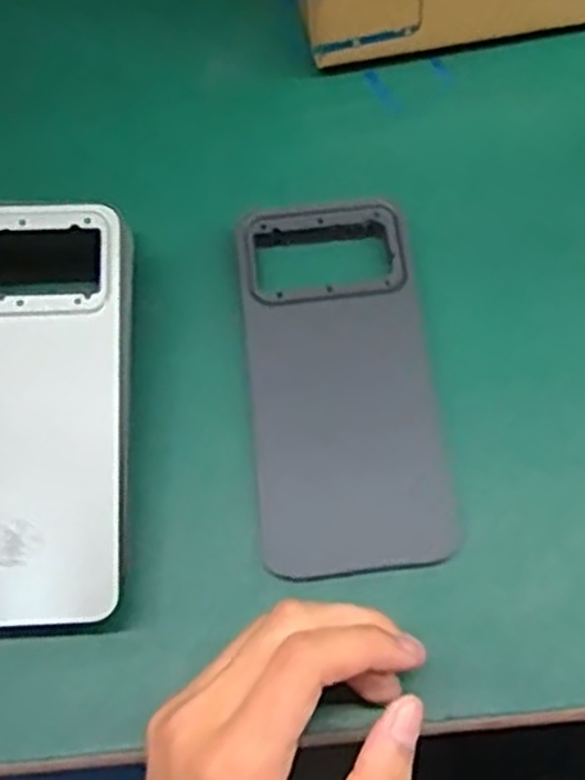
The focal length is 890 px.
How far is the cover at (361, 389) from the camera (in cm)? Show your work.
Opposite edges: (327, 204), (366, 572)
Actual span ≈ 15.4 cm
Apparent span = sqrt((366 - 327)^2 + (572 - 204)^2) = 370 px
Depth = focal length * actual span / apparent span = 890 * 15.4 / 370 = 37.0 cm
